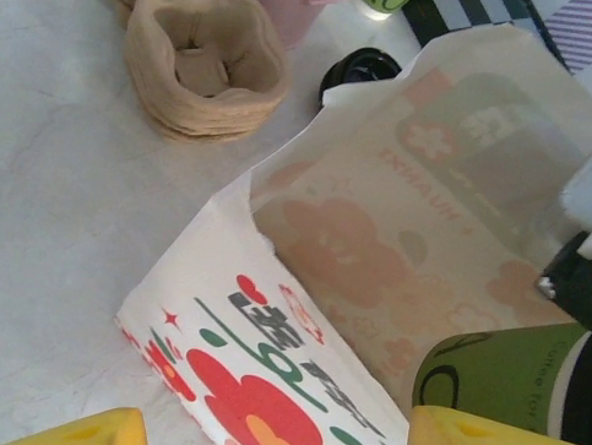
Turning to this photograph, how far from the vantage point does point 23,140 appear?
34.0 cm

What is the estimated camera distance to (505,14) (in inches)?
23.96

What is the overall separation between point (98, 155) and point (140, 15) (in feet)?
0.351

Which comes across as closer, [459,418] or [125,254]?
[459,418]

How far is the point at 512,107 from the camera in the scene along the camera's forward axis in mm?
180

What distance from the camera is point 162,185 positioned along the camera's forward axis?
14.83 inches

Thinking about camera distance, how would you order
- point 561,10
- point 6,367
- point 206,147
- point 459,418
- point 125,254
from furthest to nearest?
point 561,10, point 206,147, point 125,254, point 6,367, point 459,418

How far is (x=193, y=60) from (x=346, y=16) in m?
0.237

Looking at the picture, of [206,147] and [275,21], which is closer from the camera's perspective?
[206,147]

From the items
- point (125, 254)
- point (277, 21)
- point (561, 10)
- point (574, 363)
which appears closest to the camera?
point (574, 363)

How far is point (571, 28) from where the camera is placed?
0.677 m

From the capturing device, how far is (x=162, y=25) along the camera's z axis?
34.5 cm

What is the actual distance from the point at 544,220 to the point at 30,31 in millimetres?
394

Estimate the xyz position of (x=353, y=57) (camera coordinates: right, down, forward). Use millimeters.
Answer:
(51, -148, 445)

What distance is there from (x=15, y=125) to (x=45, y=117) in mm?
22

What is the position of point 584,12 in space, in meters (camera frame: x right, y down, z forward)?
(0.377, -0.274, 0.662)

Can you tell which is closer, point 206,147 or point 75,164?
point 75,164

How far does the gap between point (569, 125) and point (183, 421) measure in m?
0.288

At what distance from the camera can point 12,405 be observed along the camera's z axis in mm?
283

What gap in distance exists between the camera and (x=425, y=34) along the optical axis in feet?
1.869

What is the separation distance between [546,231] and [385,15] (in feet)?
1.614

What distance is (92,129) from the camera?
14.42 inches

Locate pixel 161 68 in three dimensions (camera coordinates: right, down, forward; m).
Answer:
(-0.086, -0.098, 0.309)
